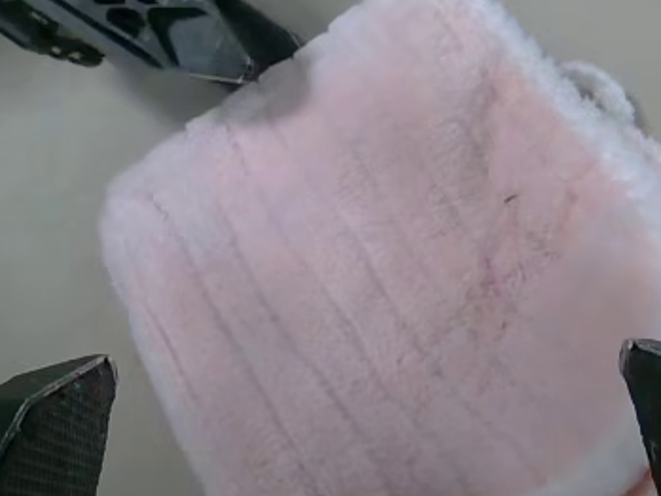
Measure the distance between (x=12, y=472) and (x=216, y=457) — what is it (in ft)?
0.365

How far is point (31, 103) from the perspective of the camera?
278 mm

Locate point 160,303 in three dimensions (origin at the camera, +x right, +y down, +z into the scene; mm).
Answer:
(-47, 16, 207)

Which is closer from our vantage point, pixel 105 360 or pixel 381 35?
pixel 105 360

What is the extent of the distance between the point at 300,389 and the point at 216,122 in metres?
0.092

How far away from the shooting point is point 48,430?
0.248 ft

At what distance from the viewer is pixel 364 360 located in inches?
7.06

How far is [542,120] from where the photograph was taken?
19.3 centimetres

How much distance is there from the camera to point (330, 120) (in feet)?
0.701

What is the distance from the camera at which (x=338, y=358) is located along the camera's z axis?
0.596ft

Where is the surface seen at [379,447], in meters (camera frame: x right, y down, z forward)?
(0.011, 0.045, 0.165)

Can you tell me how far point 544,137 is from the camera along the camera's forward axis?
19.2 centimetres

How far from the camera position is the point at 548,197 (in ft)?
0.614

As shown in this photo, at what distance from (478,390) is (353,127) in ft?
0.269

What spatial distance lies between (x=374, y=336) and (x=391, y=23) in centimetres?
9.2

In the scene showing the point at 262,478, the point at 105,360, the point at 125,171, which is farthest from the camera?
the point at 125,171

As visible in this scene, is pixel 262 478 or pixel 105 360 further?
pixel 262 478

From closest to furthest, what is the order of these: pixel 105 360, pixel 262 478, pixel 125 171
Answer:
pixel 105 360, pixel 262 478, pixel 125 171

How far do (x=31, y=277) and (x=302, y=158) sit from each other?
0.092 meters

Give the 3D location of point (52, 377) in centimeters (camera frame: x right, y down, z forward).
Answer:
(-3.2, 1.5, 8.3)

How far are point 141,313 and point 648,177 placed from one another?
0.443 ft

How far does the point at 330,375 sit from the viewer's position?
0.589 feet
